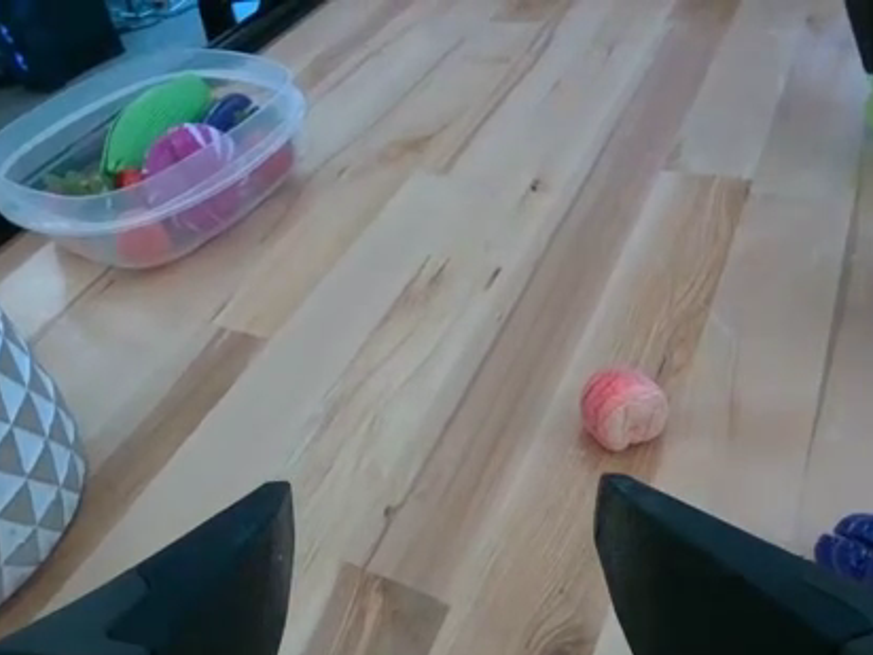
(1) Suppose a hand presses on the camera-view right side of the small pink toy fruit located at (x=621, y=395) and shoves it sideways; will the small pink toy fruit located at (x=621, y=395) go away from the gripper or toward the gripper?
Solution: Toward the gripper.
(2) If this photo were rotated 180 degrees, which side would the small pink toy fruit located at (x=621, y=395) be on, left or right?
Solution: Left.
